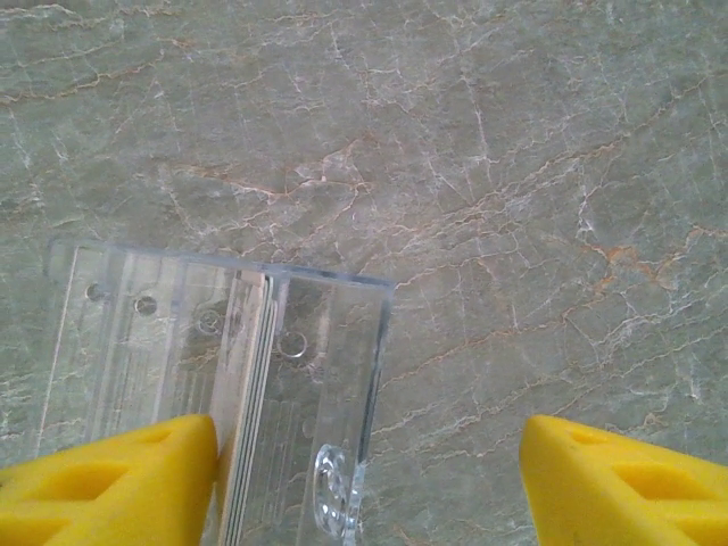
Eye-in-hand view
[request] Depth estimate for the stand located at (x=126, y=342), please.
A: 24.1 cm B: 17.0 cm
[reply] B: 17.0 cm
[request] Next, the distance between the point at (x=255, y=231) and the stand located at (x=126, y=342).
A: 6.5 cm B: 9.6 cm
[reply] A: 6.5 cm
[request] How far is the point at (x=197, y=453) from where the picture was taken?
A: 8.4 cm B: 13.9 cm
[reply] A: 8.4 cm
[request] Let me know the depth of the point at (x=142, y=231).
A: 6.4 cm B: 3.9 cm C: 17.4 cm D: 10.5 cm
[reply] C: 17.4 cm
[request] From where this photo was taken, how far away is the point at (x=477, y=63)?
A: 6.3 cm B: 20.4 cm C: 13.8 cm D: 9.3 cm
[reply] B: 20.4 cm
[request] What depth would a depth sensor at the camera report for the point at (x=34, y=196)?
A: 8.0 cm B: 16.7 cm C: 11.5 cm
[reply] B: 16.7 cm
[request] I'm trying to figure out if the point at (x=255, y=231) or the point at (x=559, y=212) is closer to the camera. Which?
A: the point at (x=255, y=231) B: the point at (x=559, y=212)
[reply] A: the point at (x=255, y=231)
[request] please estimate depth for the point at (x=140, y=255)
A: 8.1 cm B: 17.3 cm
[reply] B: 17.3 cm
